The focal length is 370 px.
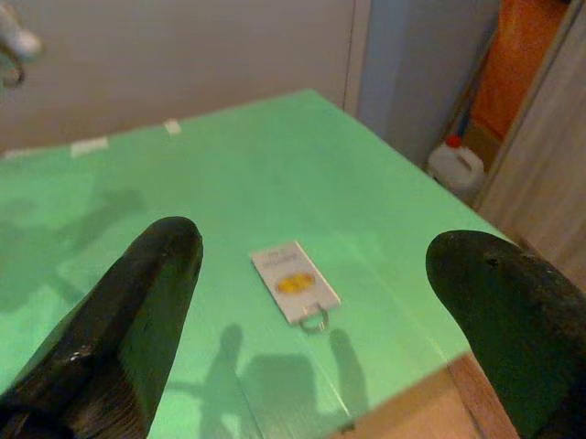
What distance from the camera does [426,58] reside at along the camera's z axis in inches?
35.58

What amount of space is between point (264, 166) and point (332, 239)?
5.64 inches

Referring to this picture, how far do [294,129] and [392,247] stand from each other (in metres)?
0.243

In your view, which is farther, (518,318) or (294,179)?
(294,179)

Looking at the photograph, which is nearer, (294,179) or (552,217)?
(294,179)

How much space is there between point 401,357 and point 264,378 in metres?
0.103

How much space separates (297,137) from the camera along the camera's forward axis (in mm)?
504

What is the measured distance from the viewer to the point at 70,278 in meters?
0.321

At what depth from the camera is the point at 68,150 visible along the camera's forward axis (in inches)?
18.88

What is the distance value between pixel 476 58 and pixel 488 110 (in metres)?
0.148

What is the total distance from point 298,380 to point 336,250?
0.129 m

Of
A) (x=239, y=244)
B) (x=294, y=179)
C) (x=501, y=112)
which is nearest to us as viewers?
(x=239, y=244)

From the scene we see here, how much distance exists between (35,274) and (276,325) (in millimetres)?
217

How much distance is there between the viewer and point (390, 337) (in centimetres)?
28.5

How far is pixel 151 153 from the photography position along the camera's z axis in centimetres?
47.7

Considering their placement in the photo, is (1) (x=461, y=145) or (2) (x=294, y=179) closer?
(2) (x=294, y=179)

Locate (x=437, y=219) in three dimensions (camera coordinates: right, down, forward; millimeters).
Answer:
(155, 6, 384)

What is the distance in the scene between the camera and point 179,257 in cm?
8.4

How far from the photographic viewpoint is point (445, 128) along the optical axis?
1.053 meters

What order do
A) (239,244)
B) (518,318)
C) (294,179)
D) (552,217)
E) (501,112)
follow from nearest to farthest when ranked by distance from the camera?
1. (518,318)
2. (239,244)
3. (294,179)
4. (552,217)
5. (501,112)

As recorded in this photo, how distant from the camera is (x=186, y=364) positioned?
0.264 m

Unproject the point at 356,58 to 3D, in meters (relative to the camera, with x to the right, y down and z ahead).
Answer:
(0.161, -0.369, 0.873)

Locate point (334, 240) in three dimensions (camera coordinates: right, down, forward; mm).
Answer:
(45, 25, 360)
